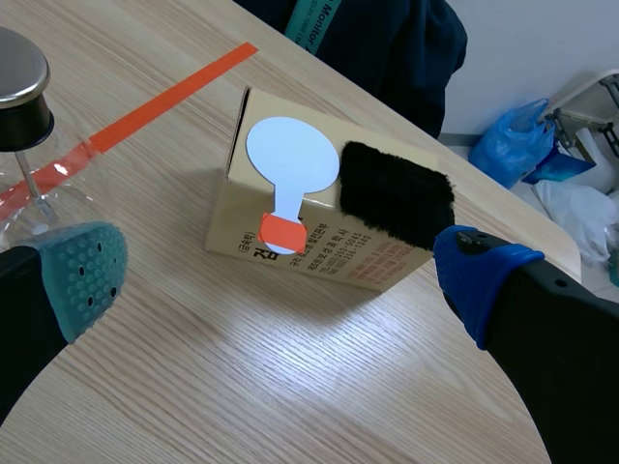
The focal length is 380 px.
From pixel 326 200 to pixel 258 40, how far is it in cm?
35.4

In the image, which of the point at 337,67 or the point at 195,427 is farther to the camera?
the point at 337,67

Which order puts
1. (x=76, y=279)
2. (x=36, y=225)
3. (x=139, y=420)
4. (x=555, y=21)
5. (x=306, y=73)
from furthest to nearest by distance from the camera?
(x=555, y=21), (x=306, y=73), (x=36, y=225), (x=139, y=420), (x=76, y=279)

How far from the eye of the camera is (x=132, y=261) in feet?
0.99

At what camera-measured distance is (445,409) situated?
1.104 feet

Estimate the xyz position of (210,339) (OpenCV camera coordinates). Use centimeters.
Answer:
(-8.3, 8.7, 29.6)

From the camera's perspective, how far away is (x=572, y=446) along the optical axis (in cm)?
6.7

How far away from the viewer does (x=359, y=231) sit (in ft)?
0.93

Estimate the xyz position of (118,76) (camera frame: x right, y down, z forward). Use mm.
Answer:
(-208, -161, 395)

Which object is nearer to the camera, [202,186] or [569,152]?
[202,186]

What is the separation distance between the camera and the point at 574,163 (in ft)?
6.52

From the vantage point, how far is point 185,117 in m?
0.40

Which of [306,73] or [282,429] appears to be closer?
[282,429]

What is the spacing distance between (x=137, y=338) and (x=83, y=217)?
0.364 ft

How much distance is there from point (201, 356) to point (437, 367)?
0.709 ft

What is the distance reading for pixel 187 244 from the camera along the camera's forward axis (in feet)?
1.07

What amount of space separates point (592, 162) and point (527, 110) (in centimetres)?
60.4

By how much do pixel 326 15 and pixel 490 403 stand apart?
55.6 cm

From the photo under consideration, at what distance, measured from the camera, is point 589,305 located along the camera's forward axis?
63 millimetres

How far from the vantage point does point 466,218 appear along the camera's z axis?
1.572 feet

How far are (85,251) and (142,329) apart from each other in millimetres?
218

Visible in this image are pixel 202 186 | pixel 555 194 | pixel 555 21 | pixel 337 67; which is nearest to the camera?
pixel 202 186

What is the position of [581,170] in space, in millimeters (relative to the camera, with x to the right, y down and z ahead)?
(1462, -323, 2052)
